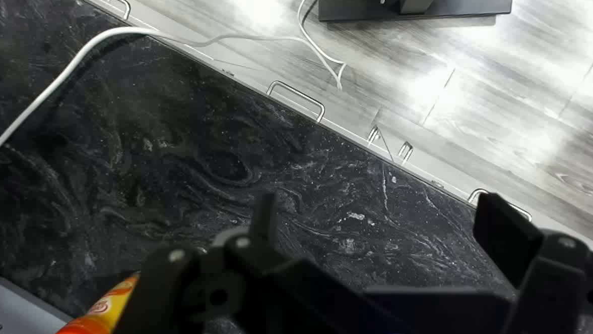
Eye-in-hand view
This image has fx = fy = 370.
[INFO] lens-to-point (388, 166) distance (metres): 0.53
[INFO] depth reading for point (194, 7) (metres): 1.35
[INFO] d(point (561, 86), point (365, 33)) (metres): 0.67
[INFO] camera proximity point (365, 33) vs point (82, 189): point (82, 189)
